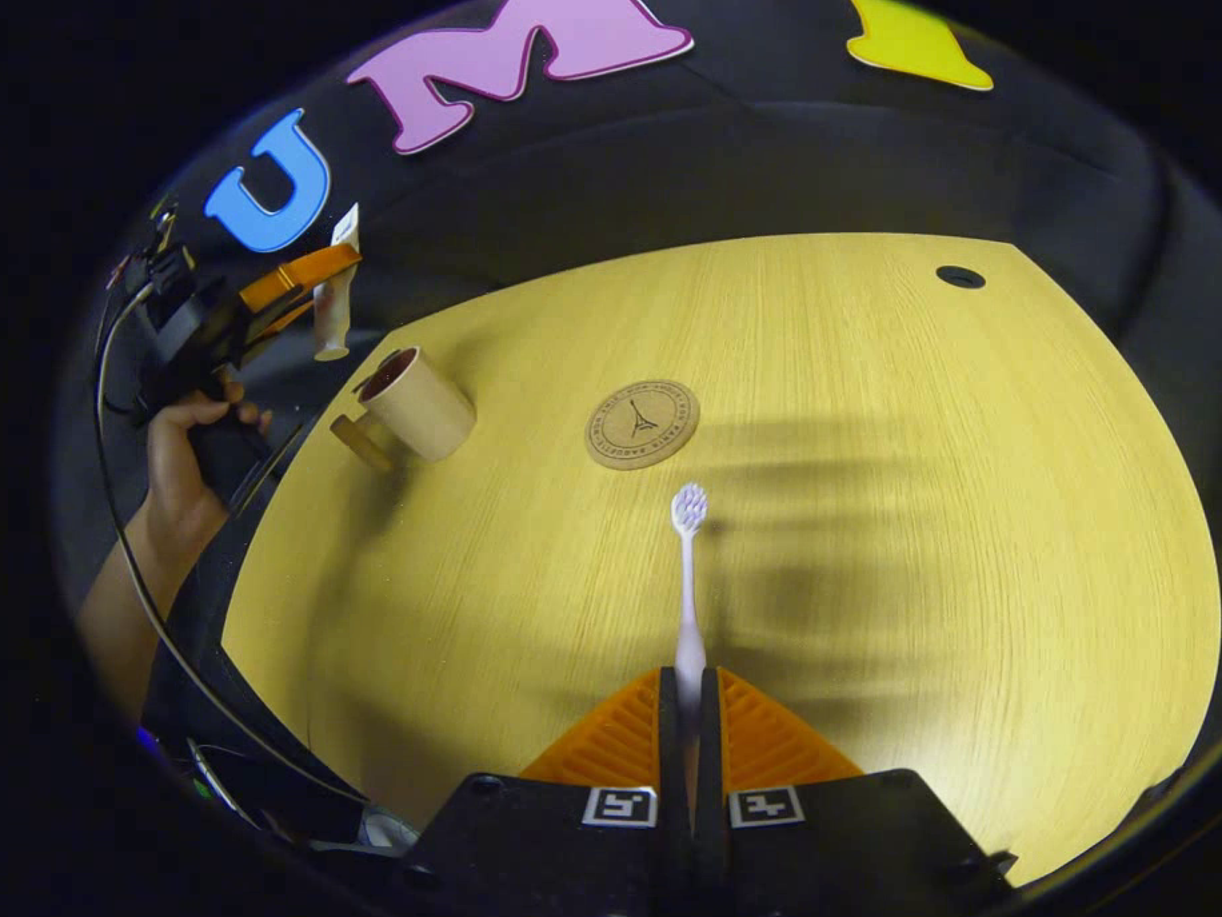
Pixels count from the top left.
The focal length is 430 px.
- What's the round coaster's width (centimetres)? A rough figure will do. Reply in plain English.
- My estimate is 9 cm.
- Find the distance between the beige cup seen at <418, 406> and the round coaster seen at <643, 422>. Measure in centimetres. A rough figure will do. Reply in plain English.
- It's about 21 cm.
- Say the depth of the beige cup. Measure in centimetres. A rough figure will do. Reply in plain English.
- That's 33 cm.
